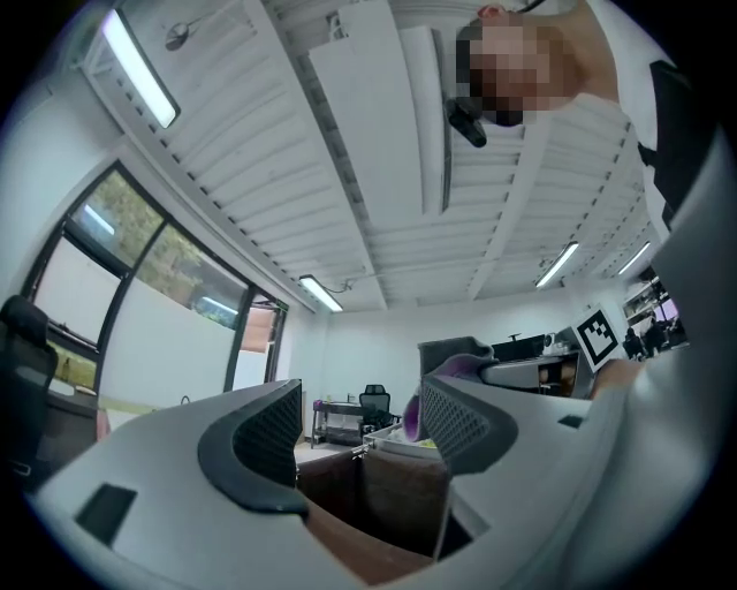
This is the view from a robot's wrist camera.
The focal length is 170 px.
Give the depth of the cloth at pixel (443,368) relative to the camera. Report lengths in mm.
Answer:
172 mm
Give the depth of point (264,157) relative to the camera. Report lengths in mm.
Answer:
1220 mm
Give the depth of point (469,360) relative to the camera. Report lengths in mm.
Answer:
178 mm
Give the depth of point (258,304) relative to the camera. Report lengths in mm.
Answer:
2993 mm
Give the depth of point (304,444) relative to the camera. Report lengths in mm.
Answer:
2702 mm
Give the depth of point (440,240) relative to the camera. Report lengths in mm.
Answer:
2254 mm
